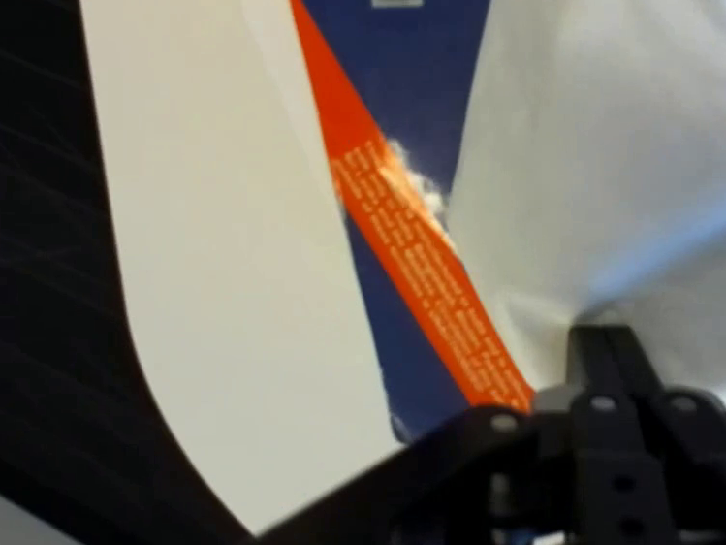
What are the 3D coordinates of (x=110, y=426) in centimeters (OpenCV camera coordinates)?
(-74.2, 46.1, 224.8)

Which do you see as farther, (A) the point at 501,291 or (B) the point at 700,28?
(A) the point at 501,291

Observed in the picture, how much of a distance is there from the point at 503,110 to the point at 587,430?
8.0 cm

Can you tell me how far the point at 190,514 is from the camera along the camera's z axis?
2.283 metres

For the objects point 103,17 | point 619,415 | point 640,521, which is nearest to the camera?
point 640,521

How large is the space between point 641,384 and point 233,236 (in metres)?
0.179

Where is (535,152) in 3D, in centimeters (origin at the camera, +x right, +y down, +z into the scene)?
(3.9, -2.7, 15.8)

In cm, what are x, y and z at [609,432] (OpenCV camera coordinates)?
(4.1, 2.7, 11.3)

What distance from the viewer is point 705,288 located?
14.9 centimetres

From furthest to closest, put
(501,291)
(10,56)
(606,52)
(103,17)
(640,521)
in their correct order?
1. (10,56)
2. (103,17)
3. (501,291)
4. (606,52)
5. (640,521)

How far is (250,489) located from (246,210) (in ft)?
0.497

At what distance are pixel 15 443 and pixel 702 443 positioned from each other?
279.1cm

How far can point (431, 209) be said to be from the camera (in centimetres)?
19.0

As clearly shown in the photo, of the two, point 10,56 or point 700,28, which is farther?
point 10,56

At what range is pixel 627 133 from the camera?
14.3 centimetres

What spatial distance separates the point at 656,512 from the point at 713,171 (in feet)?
0.264

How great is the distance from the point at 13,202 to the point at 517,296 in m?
1.983

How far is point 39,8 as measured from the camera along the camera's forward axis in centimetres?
157.3

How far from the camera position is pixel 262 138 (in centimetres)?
24.4

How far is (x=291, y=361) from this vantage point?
29.0 cm

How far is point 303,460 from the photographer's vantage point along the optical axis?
1.034ft

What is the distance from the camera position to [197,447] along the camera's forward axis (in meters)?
0.357

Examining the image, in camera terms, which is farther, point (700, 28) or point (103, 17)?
point (103, 17)
